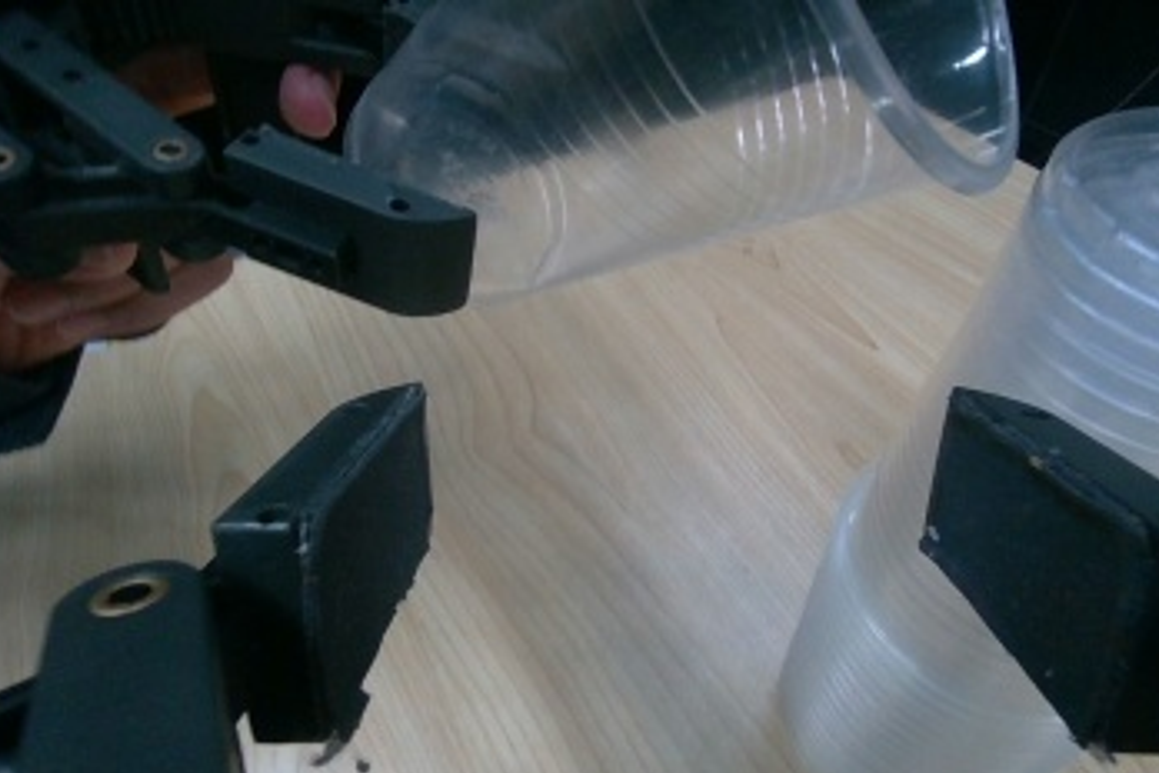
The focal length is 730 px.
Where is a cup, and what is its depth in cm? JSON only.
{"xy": [637, 128], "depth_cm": 8.9}
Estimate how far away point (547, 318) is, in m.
0.358
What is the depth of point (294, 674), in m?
0.058
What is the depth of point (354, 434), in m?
0.068
